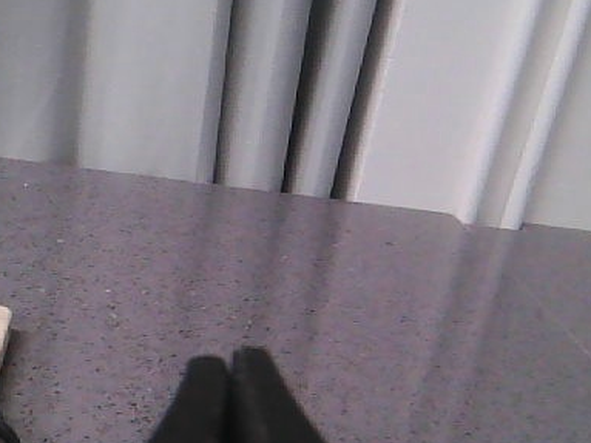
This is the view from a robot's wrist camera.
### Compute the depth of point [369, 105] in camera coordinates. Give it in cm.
76.8 centimeters

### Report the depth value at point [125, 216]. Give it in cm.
63.6 centimeters

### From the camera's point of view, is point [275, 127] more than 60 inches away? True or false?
false

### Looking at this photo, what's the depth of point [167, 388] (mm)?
423 millimeters

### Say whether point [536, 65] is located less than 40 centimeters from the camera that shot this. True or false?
false

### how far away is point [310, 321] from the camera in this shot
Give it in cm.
52.9 centimeters

